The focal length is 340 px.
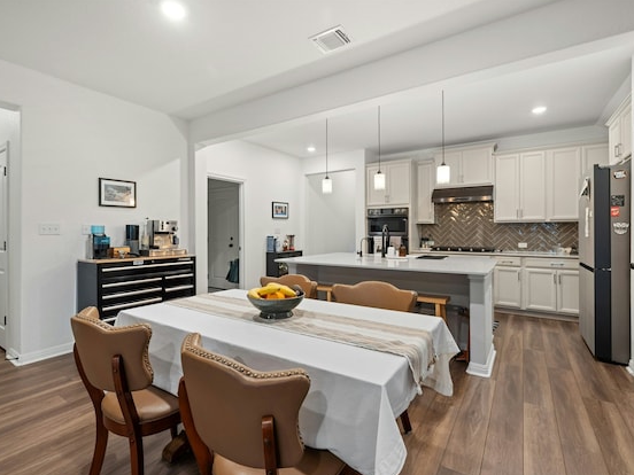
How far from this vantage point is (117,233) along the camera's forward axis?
3.73m

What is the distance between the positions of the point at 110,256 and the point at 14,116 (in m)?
1.55

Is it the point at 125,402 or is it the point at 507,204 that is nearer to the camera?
the point at 125,402

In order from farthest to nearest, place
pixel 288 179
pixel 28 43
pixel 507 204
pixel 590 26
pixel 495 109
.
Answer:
pixel 288 179
pixel 507 204
pixel 495 109
pixel 28 43
pixel 590 26

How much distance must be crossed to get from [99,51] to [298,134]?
287 cm

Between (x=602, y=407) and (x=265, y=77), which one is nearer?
(x=602, y=407)

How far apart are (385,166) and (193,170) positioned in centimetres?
315

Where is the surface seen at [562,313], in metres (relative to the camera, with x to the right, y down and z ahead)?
(3.23, 1.01, 4.43)

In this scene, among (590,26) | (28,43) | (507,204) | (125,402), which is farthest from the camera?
(507,204)

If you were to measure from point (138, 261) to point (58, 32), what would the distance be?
1.98 metres

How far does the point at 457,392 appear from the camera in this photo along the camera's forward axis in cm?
248

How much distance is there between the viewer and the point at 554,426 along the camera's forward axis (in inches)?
80.2

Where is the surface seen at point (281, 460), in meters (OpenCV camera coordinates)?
(-0.10, 0.61, 0.91)

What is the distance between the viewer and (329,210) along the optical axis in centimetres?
733

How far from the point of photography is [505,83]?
3.39 meters

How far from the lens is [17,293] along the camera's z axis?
10.1 feet

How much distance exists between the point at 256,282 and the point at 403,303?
4193 millimetres

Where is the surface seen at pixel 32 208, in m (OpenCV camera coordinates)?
(-2.61, -0.27, 3.10)

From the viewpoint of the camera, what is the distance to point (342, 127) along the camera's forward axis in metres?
4.87

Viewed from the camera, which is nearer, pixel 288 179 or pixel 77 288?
pixel 77 288

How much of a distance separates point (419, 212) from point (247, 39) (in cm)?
404

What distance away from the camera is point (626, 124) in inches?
124

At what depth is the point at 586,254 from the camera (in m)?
3.32
